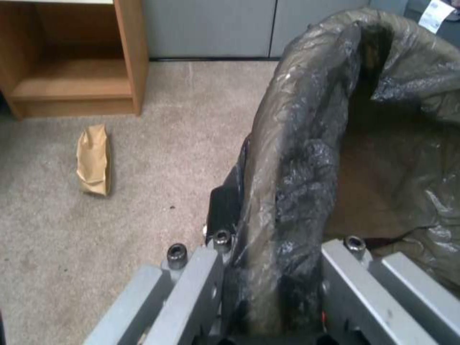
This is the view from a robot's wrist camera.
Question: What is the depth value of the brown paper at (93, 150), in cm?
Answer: 71.1

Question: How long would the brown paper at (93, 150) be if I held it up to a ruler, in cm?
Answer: 19.4

